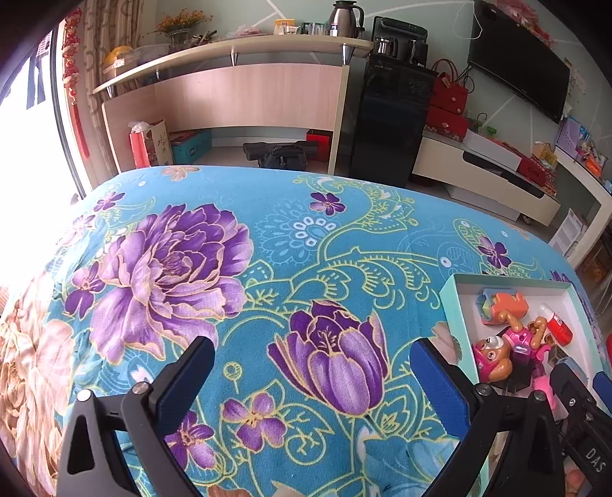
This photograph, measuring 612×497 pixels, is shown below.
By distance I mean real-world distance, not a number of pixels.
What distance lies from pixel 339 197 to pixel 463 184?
4.048 ft

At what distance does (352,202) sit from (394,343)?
182 millimetres

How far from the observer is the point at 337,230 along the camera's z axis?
251 millimetres

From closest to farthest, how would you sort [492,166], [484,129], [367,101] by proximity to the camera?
[367,101]
[492,166]
[484,129]

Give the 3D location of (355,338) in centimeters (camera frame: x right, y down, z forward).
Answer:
(3.6, 5.4, 17.9)

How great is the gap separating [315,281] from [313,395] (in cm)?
9.9

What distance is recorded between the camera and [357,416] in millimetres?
138

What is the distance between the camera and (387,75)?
737 mm

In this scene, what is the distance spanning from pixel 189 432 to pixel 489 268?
35.4 cm

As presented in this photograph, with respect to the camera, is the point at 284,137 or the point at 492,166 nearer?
the point at 492,166

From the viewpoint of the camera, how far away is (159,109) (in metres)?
1.04

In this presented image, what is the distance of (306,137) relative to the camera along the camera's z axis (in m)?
1.23

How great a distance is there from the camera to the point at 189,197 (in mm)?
284

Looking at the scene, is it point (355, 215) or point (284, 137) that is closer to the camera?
point (355, 215)

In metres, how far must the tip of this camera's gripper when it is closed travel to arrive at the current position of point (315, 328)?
0.05

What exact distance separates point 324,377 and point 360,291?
0.279 feet

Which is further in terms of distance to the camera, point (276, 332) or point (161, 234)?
point (161, 234)

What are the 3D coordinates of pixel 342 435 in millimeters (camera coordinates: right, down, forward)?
(21, 111, 128)

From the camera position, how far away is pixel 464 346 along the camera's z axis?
0.497 feet

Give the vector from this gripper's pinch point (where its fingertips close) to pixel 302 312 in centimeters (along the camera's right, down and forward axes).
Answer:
(-0.6, 0.0, 5.9)

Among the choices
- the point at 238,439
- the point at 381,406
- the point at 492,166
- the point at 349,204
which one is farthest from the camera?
the point at 492,166

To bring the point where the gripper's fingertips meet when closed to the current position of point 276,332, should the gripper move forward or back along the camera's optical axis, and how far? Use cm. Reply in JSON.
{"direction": "forward", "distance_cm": 4.6}

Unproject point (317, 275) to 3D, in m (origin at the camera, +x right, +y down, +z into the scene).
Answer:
(0.006, 0.005, 0.214)

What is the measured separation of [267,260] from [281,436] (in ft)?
0.50

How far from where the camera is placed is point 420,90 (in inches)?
29.46

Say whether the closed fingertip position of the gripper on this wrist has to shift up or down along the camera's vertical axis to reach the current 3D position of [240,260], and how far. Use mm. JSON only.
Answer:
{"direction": "up", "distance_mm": 44}

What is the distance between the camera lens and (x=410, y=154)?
1017mm
